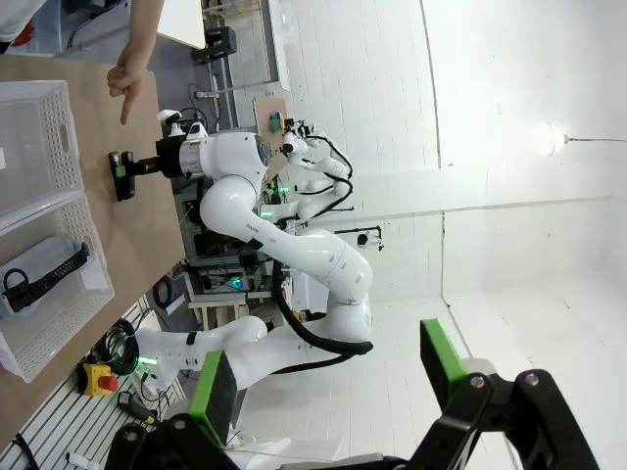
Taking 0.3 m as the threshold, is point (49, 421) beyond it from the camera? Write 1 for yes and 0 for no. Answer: 1
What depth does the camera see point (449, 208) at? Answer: It's 3.64 m away.
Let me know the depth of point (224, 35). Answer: That's 3.06 m.
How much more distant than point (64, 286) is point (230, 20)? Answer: Something like 2.79 m.
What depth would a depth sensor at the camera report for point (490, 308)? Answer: Approximately 3.55 m.
